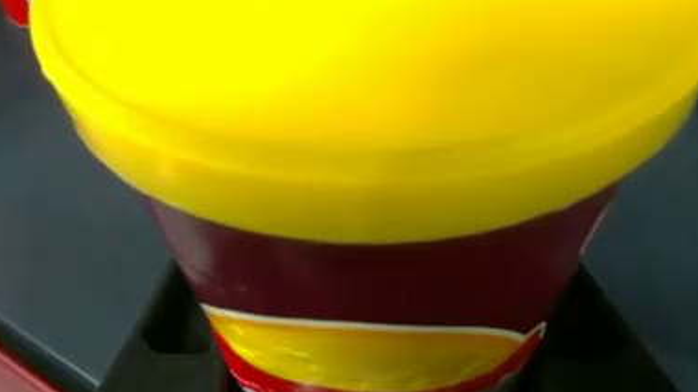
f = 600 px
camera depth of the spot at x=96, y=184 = 30.4 cm.
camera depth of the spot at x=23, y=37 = 37.9 cm.
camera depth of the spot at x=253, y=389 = 7.7 cm.
